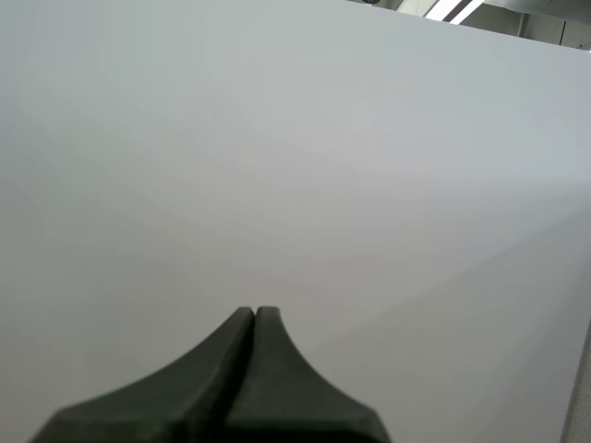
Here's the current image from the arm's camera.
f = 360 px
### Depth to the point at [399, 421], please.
Roughly 18.0 inches.

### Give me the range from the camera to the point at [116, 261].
About 16.4 inches.

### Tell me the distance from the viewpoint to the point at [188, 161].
It's 16.1 inches away.

